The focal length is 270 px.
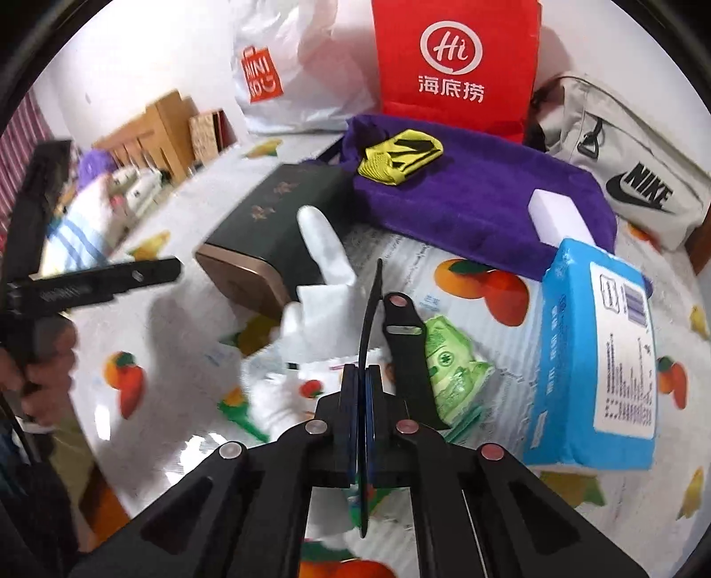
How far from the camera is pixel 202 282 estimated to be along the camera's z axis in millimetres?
235

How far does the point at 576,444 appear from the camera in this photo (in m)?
0.089

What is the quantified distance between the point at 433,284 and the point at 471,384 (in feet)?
0.307

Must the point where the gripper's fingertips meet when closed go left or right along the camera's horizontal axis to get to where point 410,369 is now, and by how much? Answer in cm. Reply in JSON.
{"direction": "right", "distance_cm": 2.5}

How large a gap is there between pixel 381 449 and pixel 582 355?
12.4 cm

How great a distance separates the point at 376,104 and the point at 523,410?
1.549 feet

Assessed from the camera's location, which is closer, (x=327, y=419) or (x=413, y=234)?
(x=327, y=419)

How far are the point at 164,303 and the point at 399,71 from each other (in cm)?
43.1

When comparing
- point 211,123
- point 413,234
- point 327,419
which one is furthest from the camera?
point 211,123

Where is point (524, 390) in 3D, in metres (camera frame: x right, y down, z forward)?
(0.114, 0.061, 0.160)

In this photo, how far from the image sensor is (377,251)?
23.6cm

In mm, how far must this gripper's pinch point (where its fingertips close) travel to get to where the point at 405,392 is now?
24

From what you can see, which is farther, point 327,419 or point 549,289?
point 549,289

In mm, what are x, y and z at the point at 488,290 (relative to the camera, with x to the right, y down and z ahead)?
(103, -10, 205)

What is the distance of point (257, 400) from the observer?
122 millimetres

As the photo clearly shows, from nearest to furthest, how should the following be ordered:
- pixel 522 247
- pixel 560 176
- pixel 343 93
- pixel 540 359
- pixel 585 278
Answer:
pixel 585 278 < pixel 540 359 < pixel 522 247 < pixel 560 176 < pixel 343 93

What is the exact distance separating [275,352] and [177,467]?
13.3cm

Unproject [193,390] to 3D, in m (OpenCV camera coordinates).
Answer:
(-0.131, 0.068, 0.176)

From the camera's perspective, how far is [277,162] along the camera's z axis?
35.1 cm

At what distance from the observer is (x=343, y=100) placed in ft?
1.118

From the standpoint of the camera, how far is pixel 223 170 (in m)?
0.366

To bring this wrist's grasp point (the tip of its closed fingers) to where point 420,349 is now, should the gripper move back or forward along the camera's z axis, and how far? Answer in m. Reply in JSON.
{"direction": "forward", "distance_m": 0.023}

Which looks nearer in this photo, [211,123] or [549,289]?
[549,289]

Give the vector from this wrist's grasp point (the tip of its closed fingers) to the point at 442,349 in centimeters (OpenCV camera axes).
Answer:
(4.6, -0.9, 2.4)

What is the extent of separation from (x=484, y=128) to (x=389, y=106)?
0.506ft

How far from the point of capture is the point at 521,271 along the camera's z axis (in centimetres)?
20.6

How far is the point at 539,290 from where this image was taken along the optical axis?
201 millimetres
